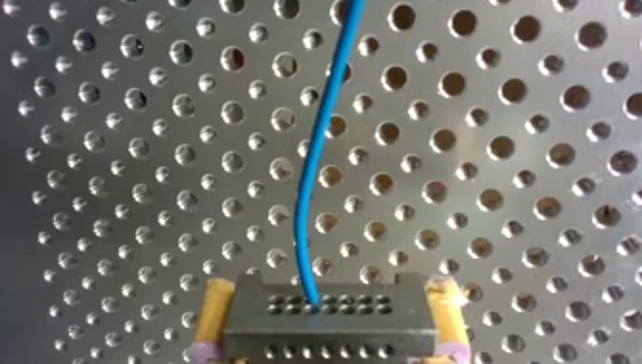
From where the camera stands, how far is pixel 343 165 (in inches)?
8.69

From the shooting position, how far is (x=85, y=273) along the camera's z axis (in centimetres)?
26.7

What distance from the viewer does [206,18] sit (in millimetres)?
213

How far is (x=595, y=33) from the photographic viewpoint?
0.622 feet

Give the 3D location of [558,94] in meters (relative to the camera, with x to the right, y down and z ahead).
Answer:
(0.080, -0.029, 0.196)

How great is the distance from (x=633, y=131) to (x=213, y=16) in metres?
0.150

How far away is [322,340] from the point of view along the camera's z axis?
0.110 meters

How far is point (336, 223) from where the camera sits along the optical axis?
0.232m

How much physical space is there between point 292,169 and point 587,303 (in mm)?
125

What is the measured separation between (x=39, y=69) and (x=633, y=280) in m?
0.243

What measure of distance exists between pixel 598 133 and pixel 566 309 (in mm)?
69

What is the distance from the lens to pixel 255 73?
21.6 centimetres

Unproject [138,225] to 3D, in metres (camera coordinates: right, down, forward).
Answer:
(-0.079, 0.019, 0.251)

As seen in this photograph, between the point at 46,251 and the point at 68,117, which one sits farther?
the point at 46,251

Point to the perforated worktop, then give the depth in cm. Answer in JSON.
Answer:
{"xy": [539, 163], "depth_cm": 20.5}

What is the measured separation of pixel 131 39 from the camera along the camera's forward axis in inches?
8.81

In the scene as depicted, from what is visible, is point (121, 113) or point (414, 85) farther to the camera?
point (121, 113)

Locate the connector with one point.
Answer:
(328, 305)

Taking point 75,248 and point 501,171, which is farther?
point 75,248
